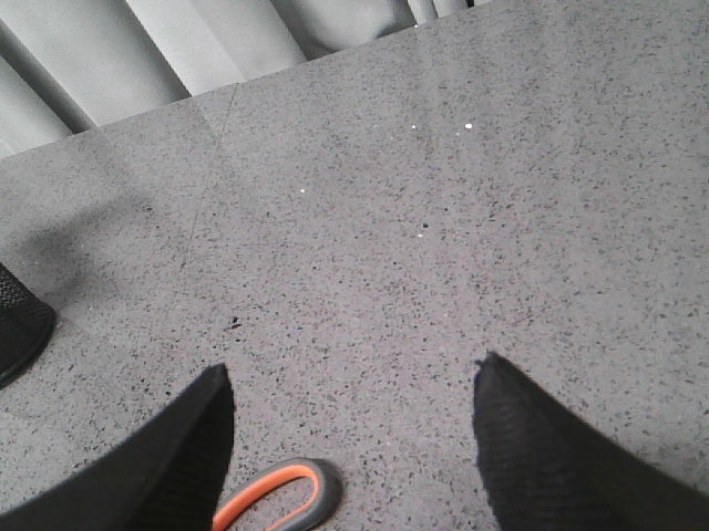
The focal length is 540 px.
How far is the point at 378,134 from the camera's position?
0.42m

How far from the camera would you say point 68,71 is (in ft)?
1.82

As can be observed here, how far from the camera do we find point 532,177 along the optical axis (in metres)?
0.34

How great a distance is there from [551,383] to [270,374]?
0.490ft

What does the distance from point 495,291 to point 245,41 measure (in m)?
0.37

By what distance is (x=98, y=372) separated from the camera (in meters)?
0.36

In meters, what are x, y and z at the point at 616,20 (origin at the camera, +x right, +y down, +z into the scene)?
(0.198, -0.173, 0.410)

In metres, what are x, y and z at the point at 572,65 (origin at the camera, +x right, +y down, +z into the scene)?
(0.158, -0.134, 0.393)

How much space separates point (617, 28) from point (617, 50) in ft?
0.10

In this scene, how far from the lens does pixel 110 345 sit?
37.2 cm

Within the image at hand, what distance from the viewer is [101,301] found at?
15.99 inches

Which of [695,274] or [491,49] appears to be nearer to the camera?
[695,274]

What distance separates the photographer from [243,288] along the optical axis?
1.195 feet

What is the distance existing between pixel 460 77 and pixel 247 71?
0.23 meters

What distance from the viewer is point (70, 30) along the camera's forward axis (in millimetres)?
522

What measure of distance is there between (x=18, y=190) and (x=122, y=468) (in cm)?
60.1

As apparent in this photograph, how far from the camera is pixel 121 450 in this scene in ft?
0.26

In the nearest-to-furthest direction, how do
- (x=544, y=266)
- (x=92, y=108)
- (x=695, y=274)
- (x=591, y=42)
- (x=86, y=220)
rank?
(x=695, y=274) < (x=544, y=266) < (x=591, y=42) < (x=86, y=220) < (x=92, y=108)

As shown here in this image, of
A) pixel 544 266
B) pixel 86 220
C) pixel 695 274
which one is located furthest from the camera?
pixel 86 220

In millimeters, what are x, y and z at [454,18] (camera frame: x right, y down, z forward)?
(93, -211, 495)

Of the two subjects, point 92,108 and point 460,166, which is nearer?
point 460,166

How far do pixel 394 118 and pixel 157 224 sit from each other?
20.9 cm

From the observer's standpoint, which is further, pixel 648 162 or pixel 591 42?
pixel 591 42
